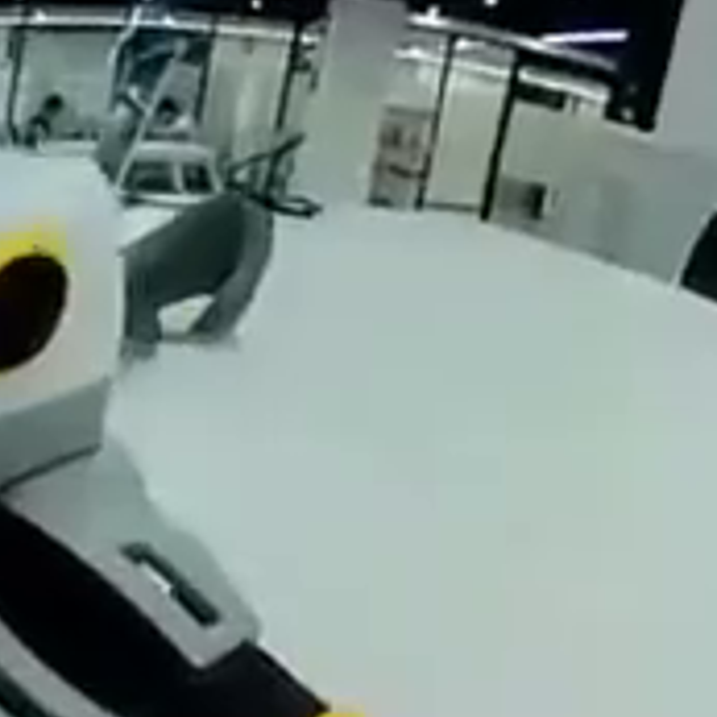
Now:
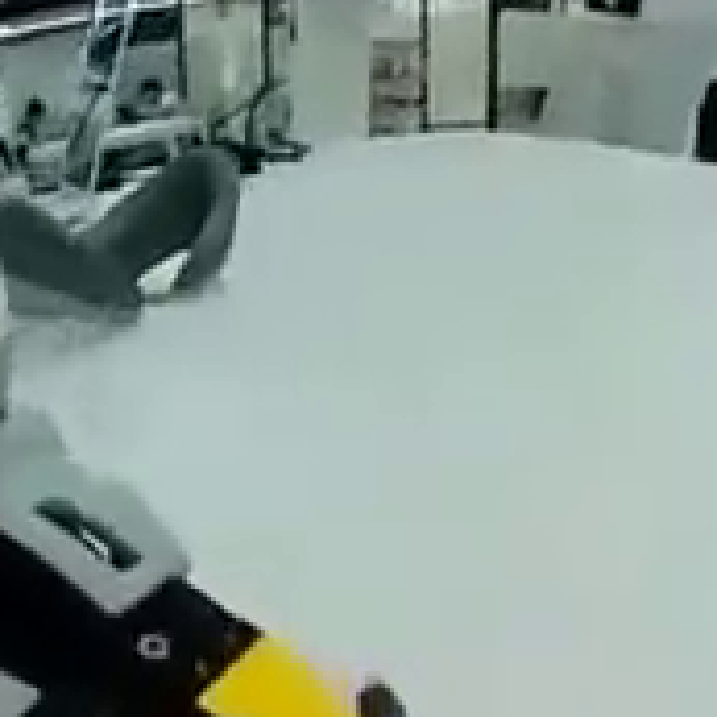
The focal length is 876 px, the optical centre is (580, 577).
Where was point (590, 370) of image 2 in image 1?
[585, 493]
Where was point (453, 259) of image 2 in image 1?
[457, 354]
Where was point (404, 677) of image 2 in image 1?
out of view
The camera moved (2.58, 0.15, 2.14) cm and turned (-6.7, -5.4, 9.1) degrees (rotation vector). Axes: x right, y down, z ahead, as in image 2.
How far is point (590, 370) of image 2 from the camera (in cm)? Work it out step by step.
In image 1: (585, 493)
Lens distortion: small
Corrected for the turn = (585, 493) rotated by (6.7, 5.4, -9.1) degrees = (646, 381)
Disparity in x = 646 - 590 = 56 px
Pixels from centre = 646 - 580 = 66 px
Depth = (focal length * move right - pixels from centre * move ahead) / disparity = (876 * 2.58 - 66 * 2.14) / 56 = (2260.08 - 141.24) / 56 = 2118.84 / 56 = 37.8 cm
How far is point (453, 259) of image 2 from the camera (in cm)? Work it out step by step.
In image 1: (457, 354)
Lens distortion: too large to triangulate
Depth by eye: about 55.8 cm
